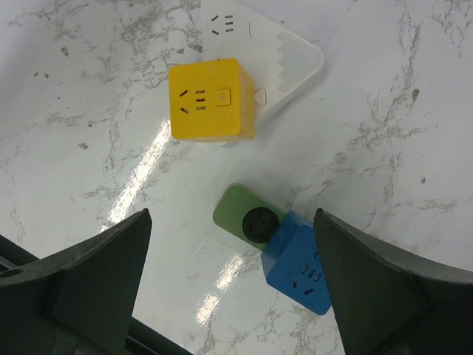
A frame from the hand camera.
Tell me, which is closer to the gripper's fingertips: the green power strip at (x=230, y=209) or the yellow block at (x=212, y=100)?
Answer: the yellow block
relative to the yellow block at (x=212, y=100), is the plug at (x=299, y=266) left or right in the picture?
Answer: right
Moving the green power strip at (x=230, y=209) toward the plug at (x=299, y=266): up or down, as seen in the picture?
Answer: down
